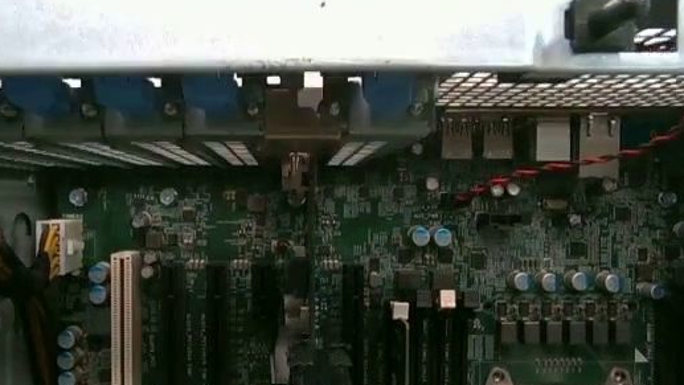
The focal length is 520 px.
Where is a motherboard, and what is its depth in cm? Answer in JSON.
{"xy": [429, 275], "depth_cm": 23.7}
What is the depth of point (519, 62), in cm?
8.8
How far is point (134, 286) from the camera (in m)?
0.228
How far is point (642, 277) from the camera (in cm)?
23.7
